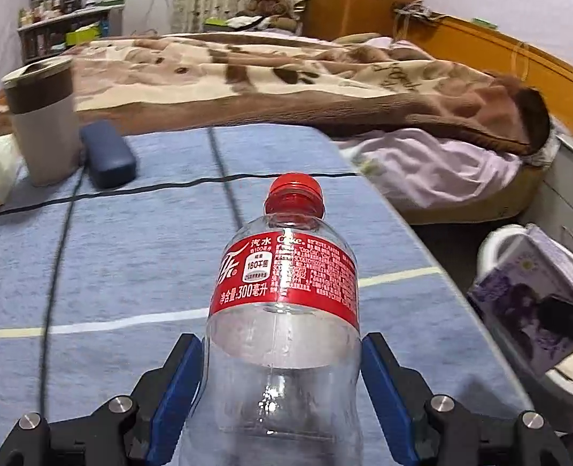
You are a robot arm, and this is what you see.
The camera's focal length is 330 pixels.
How far into the scene is point (x=32, y=199), counting from the camera? In cm, please.
=> 28.1
Based on this photo, what's the distance between point (x=210, y=289) and point (x=316, y=2)? In cm, please.
=> 255.5
I'd like to know the distance between point (x=480, y=299) and point (x=187, y=58). In cm, please.
=> 108.7
In this picture, how far from the camera is point (x=293, y=219)? In cm, please.
=> 13.5
Estimate depth: point (x=210, y=289). In cm, please.
=> 23.1
If I drew a straight line from point (x=24, y=172) to point (x=293, y=219), how long would it be? In cm, please.
=> 38.7
the depth at point (x=480, y=299)? In cm, please.
=> 17.2
Tell me the distance from the camera to point (x=187, y=58). In cm, please.
=> 94.6
